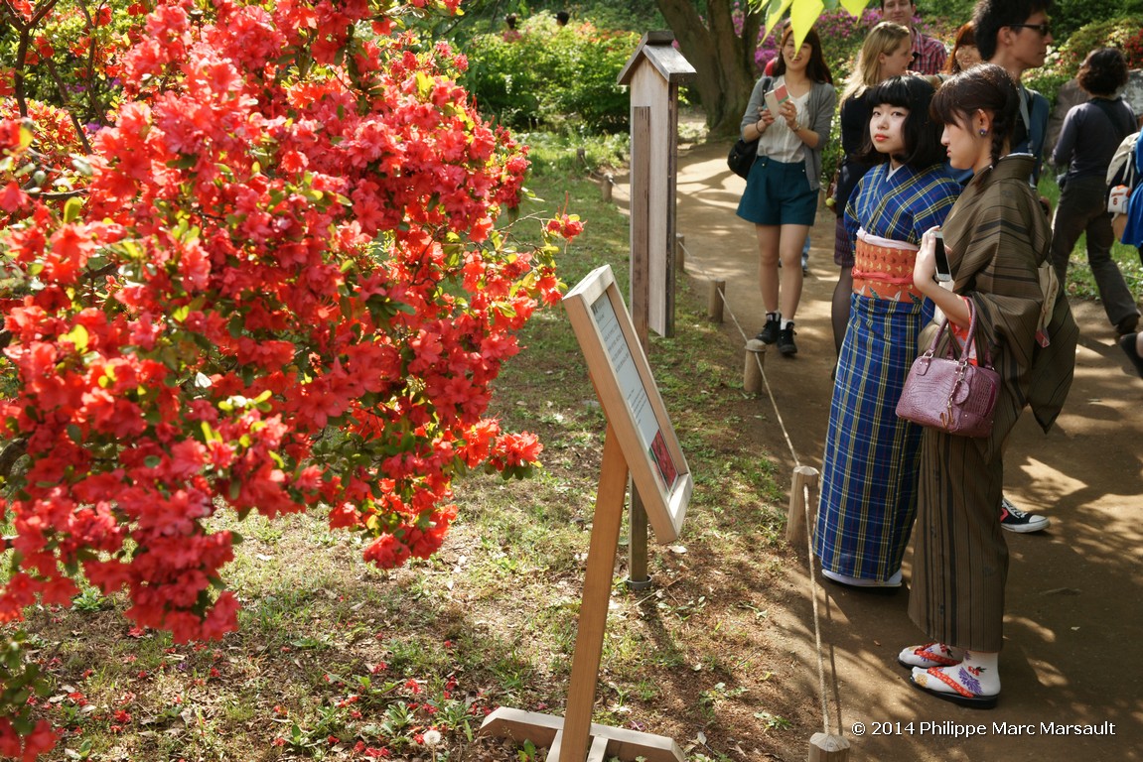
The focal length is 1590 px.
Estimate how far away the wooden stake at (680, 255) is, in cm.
1029.9
